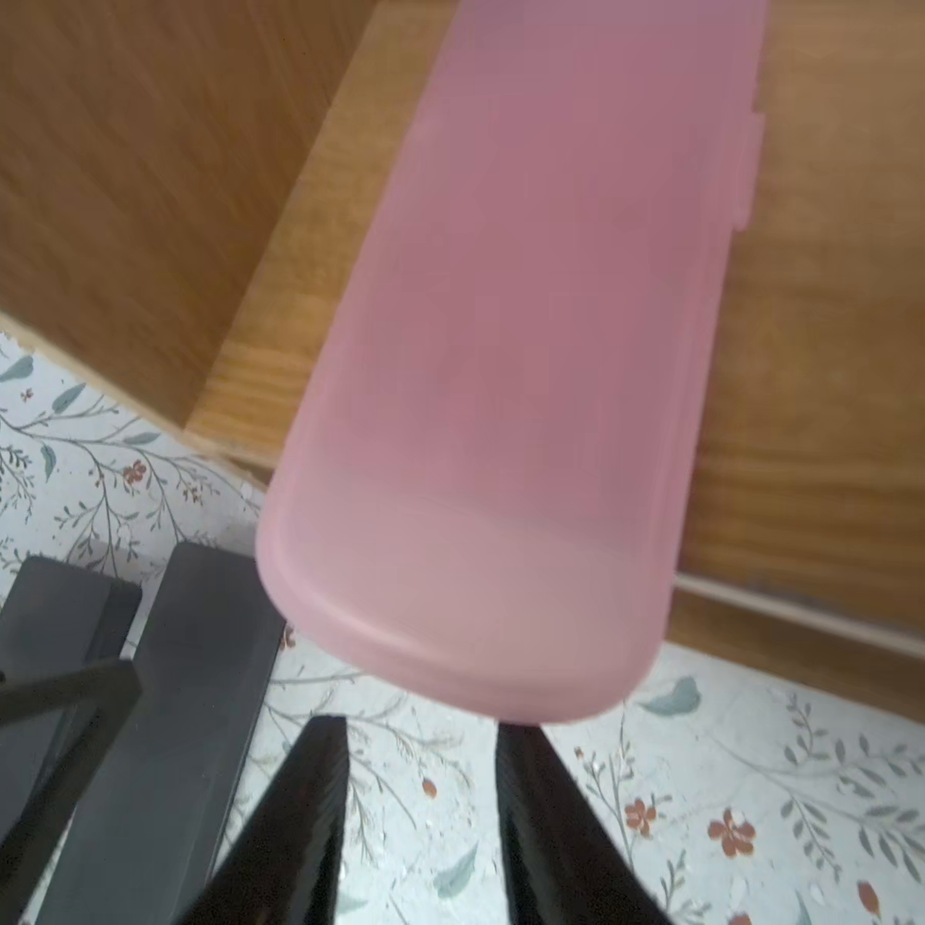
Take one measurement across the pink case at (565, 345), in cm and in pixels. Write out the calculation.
Actual size ≈ 7.6 cm
Endpoints: (342, 300), (706, 374)
Size in pixels = √((706 - 342)² + (374 - 300)²) = 371 px
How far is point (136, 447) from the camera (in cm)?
35.9
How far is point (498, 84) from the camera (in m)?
0.127
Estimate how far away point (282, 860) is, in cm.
6.4
